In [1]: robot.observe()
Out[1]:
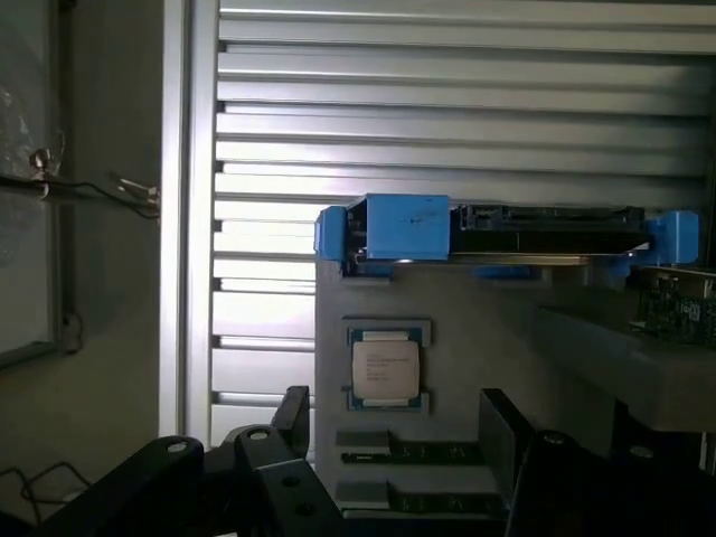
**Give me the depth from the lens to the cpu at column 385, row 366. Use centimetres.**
It's about 27.9cm away.

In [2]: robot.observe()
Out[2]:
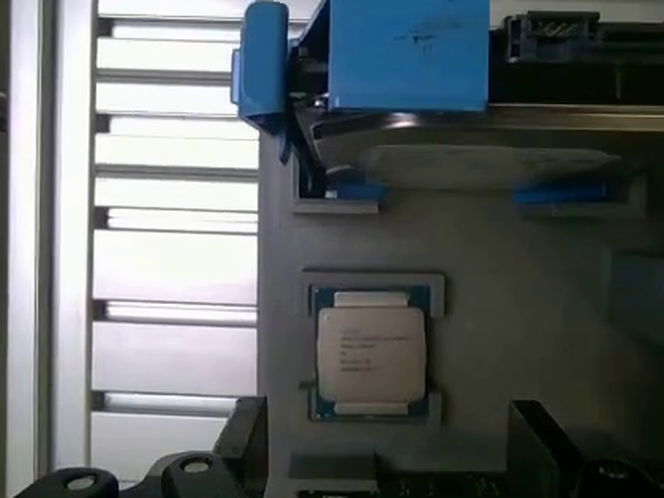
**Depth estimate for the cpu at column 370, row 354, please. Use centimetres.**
That's 24.3cm.

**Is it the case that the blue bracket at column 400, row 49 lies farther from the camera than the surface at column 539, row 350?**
No

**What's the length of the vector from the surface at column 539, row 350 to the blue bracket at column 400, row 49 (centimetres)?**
Somewhere around 18.8cm.

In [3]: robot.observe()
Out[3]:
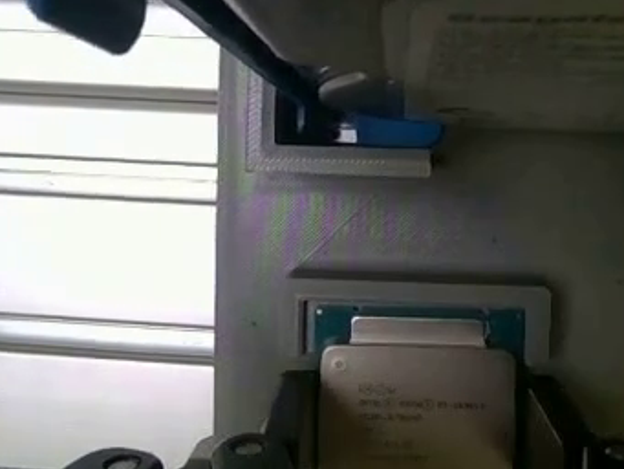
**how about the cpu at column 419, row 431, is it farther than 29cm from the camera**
No

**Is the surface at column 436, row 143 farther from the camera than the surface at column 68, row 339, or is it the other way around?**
The farther one is the surface at column 68, row 339.

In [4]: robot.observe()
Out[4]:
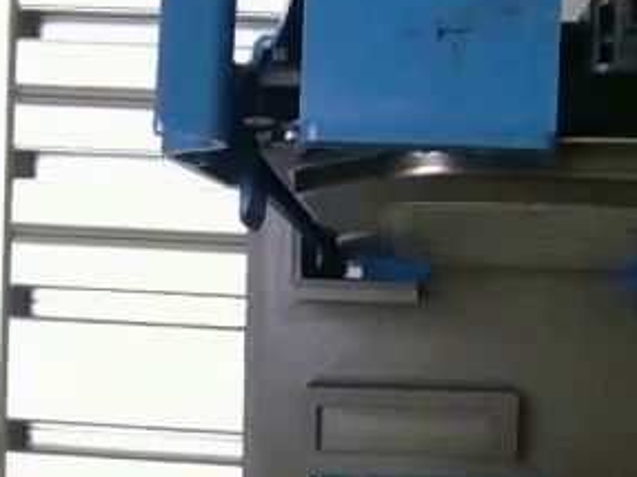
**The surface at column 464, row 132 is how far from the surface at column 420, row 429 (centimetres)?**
15.2cm or so.

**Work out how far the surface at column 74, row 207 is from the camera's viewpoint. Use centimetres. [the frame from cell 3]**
I'd say 17.9cm.

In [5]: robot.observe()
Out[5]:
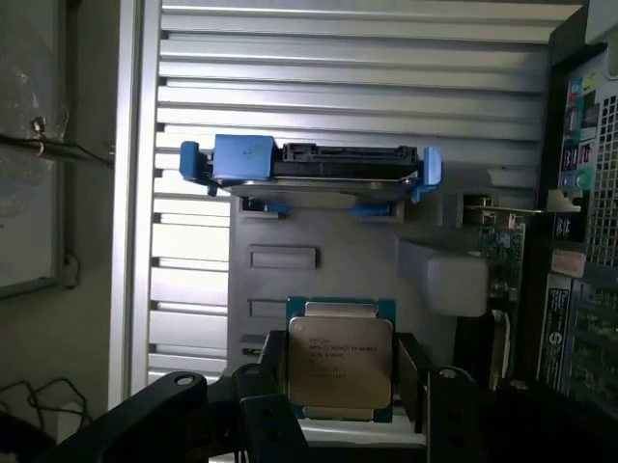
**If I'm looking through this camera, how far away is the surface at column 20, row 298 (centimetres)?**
The depth is 100.6cm.

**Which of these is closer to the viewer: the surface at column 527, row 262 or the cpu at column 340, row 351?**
The cpu at column 340, row 351 is the nearer one.

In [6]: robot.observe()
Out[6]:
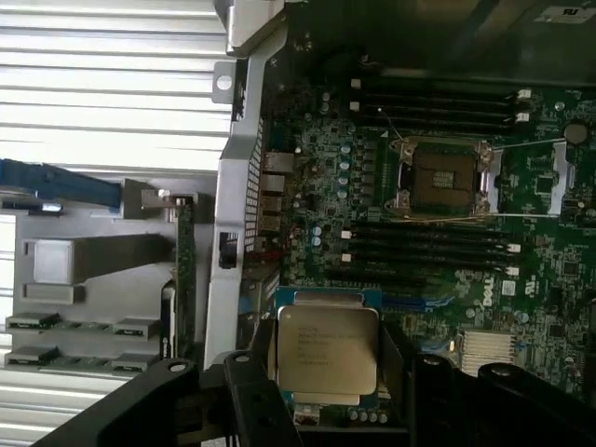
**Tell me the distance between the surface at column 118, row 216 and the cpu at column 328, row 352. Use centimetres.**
Around 27.4cm, point to point.

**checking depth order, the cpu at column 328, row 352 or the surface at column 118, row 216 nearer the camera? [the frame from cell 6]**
That would be the cpu at column 328, row 352.

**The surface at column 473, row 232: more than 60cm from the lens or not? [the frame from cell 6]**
No

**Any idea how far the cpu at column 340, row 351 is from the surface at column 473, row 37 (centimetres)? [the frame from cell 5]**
Straight line: 29.7cm.

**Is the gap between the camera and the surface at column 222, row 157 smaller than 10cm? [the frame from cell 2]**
No

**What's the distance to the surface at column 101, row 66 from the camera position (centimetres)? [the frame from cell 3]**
I'd estimate 17.4cm.

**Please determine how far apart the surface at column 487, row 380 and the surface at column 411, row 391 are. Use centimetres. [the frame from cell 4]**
About 2.2cm.

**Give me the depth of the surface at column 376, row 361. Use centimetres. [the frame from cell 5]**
The depth is 13.6cm.

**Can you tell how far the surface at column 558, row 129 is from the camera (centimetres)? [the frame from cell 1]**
The camera is 29.0cm from the surface at column 558, row 129.

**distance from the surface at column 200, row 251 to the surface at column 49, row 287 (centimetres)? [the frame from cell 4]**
4.6cm or so.

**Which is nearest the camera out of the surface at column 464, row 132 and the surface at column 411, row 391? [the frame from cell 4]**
The surface at column 464, row 132 is the nearer one.

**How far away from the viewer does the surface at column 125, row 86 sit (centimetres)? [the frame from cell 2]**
Roughly 26.0cm from the viewpoint.

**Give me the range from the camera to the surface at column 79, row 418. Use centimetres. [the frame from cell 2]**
Roughly 26.9cm.

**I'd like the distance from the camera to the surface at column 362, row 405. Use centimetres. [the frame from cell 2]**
The camera is 24.5cm from the surface at column 362, row 405.

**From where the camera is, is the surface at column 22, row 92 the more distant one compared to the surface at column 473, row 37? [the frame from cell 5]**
Yes

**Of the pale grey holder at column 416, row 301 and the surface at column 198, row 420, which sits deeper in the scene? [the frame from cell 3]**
That's the surface at column 198, row 420.

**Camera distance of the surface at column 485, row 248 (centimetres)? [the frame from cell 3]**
16.2cm.

